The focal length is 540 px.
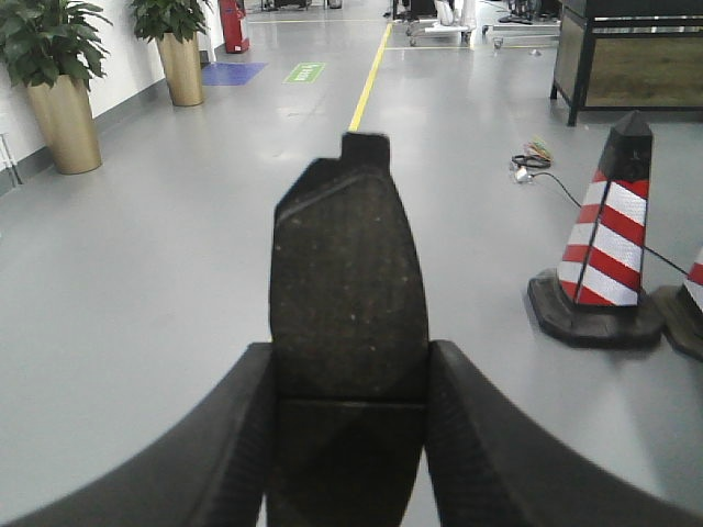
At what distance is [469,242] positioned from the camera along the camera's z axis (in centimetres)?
224.4

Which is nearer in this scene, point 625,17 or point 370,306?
point 370,306

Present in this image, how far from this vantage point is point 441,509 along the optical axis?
0.345 ft

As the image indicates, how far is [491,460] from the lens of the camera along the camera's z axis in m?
0.076

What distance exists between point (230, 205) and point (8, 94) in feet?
4.370

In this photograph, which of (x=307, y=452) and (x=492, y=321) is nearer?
(x=307, y=452)

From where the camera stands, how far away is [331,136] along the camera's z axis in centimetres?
343.4

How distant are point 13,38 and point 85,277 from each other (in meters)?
1.305

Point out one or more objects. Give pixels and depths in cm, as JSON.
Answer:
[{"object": "dark bench", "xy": [626, 54], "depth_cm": 319.5}]

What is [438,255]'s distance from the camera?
2161 mm

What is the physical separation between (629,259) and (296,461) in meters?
1.709

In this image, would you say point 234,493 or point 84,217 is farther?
point 84,217

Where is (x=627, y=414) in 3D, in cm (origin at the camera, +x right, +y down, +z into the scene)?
(73.1, 44.5, 144.2)

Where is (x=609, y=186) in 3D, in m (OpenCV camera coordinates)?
(0.729, -0.171, 1.539)

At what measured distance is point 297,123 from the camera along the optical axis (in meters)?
3.708

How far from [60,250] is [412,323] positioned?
2.523 meters

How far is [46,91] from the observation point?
279.1 cm

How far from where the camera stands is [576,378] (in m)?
1.562
